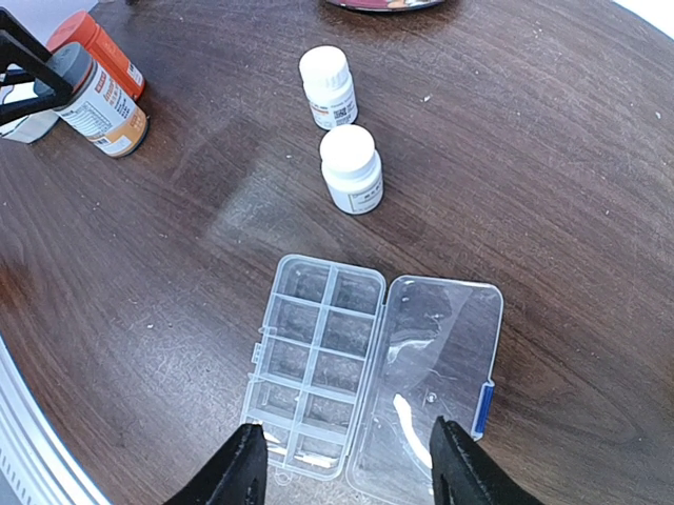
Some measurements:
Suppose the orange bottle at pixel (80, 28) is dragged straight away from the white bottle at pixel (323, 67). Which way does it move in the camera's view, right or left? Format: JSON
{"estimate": "left"}

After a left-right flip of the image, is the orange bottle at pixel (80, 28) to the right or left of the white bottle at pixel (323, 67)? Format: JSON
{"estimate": "right"}

